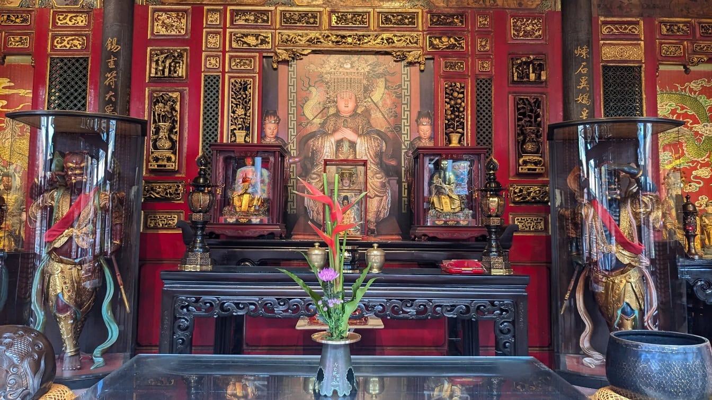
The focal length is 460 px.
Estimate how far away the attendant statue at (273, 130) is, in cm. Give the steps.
Edge pixels: (274, 110), (274, 143)
Actual size ≈ 32.2 cm
Apparent size = 143 − 110 = 33 px
Depth = focal length × actual size / apparent size = 460 × 32.2 / 33 = 448.8 cm
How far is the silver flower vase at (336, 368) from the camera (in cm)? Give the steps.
Edge pixels: (327, 331), (327, 397)
Actual size ≈ 20.8 cm
Apparent size = 397 − 331 = 66 px
Depth = focal length × actual size / apparent size = 460 × 20.8 / 66 = 145.0 cm
